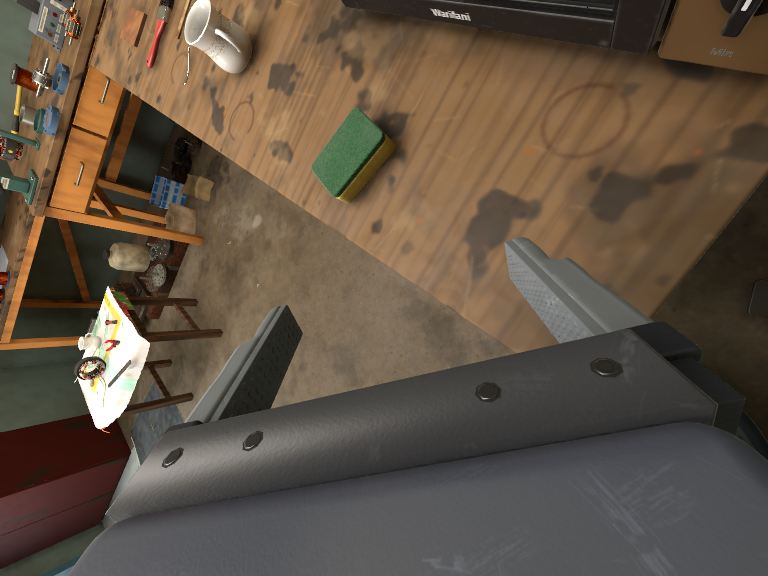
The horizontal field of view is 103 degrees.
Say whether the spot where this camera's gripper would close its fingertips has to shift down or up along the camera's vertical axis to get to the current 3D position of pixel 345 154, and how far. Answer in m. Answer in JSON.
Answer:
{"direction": "up", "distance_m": 0.163}

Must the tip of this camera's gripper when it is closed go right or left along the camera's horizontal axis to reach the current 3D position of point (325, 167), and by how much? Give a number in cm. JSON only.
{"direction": "left", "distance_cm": 7.9}

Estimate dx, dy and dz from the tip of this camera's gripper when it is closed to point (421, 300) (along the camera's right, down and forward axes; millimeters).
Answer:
(152, 51, 1137)

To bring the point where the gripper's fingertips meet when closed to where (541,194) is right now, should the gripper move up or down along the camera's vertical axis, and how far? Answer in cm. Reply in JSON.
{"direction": "up", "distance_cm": 9.0}

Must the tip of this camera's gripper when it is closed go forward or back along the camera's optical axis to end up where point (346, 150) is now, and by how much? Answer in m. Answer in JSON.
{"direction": "forward", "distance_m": 0.216}

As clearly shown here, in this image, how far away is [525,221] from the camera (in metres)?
0.296

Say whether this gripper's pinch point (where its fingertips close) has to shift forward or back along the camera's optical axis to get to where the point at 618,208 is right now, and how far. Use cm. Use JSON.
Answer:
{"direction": "forward", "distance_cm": 10.4}

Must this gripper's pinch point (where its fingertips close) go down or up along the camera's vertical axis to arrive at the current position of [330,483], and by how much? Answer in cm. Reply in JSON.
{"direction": "down", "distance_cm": 3.2}

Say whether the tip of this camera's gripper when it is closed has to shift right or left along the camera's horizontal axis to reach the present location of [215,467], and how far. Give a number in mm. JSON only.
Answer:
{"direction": "left", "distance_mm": 40}

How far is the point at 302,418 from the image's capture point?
0.068 meters

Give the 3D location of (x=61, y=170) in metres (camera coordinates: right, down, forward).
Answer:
(-1.502, -0.547, 1.437)

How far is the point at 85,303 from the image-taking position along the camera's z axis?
8.598 ft

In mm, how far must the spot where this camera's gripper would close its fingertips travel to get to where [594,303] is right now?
88

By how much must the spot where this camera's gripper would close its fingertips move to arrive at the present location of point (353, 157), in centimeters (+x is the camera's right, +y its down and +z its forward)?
(-4.2, -15.6, 21.0)

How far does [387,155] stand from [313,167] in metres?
0.098

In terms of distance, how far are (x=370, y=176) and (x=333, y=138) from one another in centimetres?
6.6

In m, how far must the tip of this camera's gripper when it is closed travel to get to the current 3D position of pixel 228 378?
0.082

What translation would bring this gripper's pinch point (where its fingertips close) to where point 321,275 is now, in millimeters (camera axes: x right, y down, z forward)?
(-325, -66, 1422)

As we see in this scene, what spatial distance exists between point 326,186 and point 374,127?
0.089 m

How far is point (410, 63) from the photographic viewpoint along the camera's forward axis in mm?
373
